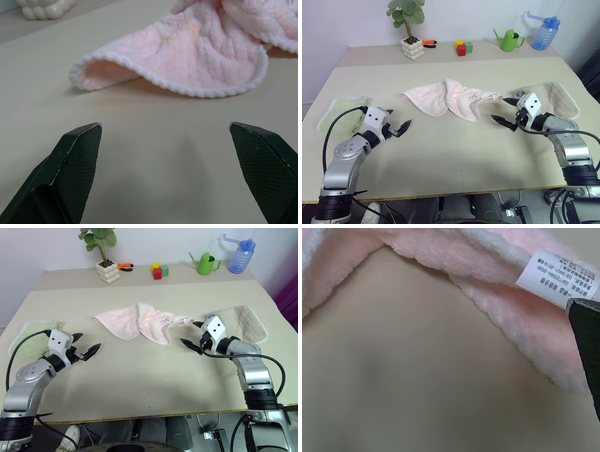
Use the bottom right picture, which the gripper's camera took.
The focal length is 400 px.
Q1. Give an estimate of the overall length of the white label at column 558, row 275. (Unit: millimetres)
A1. 25

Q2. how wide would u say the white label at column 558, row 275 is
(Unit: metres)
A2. 0.017

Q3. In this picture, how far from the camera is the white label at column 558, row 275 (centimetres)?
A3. 14.1

